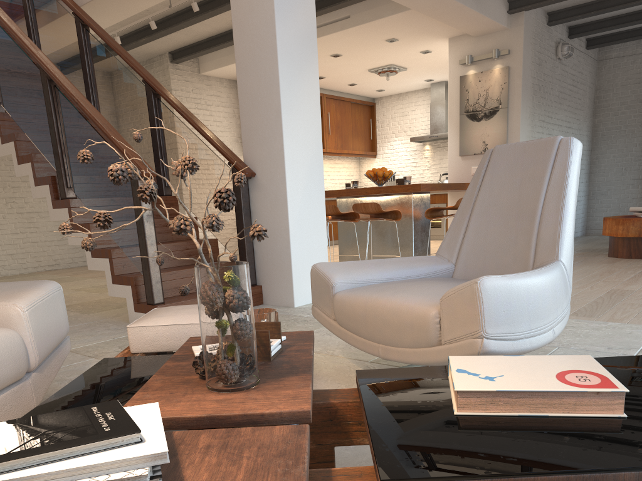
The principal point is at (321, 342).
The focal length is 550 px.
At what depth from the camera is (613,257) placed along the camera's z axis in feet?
20.7

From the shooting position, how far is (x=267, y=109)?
4030 millimetres

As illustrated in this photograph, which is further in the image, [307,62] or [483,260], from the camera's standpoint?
[307,62]

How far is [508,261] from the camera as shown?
7.66 feet

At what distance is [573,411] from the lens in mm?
1080

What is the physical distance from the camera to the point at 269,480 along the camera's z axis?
0.81m

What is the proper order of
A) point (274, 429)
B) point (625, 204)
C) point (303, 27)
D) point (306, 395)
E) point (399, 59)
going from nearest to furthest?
point (274, 429)
point (306, 395)
point (303, 27)
point (399, 59)
point (625, 204)

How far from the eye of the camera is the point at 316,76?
4183mm

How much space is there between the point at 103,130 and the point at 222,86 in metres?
5.72

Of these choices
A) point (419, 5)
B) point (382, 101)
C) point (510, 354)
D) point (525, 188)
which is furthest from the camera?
point (382, 101)

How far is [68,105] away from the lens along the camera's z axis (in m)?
3.99

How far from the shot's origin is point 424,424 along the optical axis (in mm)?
1078

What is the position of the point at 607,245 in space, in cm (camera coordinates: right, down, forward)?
(400, -135, 764)

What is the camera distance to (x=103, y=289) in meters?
5.97

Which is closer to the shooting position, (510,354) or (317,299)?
(510,354)

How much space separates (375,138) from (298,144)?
25.6 feet

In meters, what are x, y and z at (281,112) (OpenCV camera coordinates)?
(-0.28, -1.66, 3.95)

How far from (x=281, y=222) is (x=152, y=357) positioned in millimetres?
2592

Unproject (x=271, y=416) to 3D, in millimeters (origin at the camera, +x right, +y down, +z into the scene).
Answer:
(-99, 147, 1081)

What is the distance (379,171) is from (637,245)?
9.71 feet

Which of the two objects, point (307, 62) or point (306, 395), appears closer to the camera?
point (306, 395)

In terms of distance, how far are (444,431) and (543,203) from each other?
1.54 meters

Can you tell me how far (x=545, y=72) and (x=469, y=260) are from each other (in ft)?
20.5
